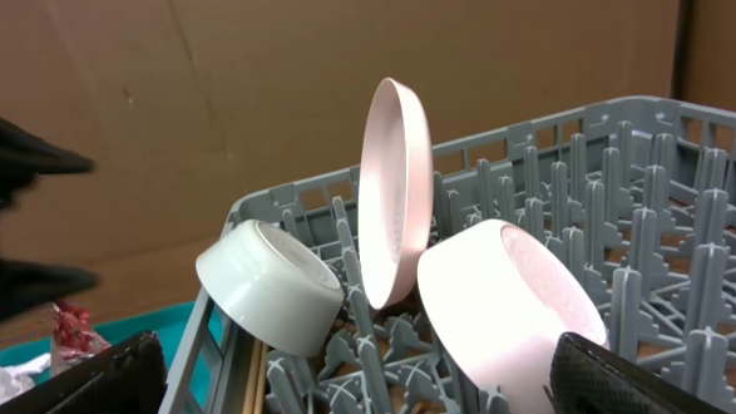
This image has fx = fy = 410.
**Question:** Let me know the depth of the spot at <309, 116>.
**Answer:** around 56.8 centimeters

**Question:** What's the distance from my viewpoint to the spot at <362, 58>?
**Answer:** around 54.0 centimeters

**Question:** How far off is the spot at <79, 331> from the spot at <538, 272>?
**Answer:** around 43.8 centimeters

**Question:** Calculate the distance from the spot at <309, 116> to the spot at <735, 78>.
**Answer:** around 54.0 centimeters

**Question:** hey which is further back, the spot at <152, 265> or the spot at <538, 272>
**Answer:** the spot at <152, 265>

